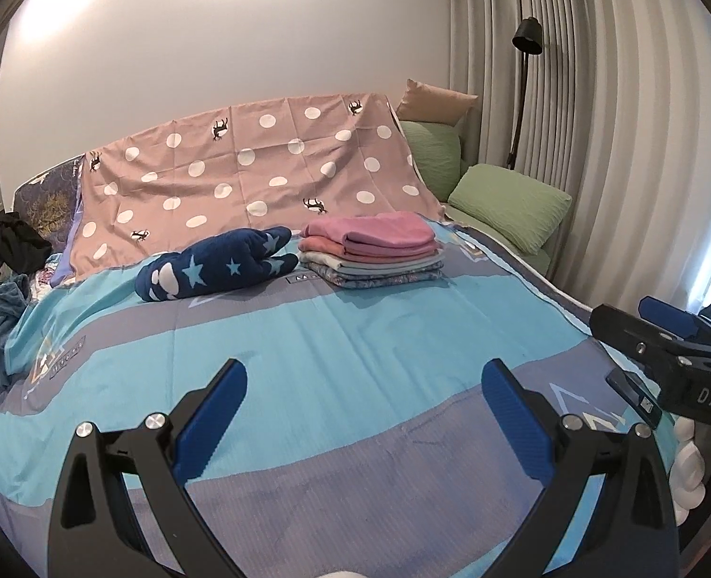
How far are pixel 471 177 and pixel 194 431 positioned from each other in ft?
4.693

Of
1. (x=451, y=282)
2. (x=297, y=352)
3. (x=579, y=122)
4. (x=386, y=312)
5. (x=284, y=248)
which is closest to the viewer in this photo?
(x=297, y=352)

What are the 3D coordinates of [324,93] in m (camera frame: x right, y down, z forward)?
(-0.153, -0.919, 1.151)

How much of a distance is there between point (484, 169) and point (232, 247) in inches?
47.72

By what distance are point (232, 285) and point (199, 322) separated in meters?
0.099

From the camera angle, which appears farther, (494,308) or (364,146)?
(364,146)

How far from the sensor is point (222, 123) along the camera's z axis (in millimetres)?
970

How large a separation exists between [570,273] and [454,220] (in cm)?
62.5

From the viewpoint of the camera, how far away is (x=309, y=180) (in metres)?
1.015

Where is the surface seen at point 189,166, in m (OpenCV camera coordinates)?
(-0.645, -0.465, 0.924)

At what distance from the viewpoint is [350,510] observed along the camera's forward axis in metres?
0.193

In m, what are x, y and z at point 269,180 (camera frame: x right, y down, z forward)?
(-0.320, -0.397, 0.992)

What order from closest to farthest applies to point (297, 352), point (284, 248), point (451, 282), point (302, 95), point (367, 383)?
point (367, 383) → point (297, 352) → point (451, 282) → point (284, 248) → point (302, 95)

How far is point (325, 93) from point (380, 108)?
27.4 centimetres

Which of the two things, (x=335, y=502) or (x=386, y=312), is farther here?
(x=386, y=312)

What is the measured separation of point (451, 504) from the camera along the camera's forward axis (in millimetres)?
192

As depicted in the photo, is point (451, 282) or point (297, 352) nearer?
point (297, 352)

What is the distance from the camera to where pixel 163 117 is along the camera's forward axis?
89.9 centimetres

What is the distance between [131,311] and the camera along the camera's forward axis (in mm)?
454

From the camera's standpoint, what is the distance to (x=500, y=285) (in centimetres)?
58.8

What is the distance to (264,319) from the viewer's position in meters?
0.416

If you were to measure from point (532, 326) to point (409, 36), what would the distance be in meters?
1.584

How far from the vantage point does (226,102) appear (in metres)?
0.994
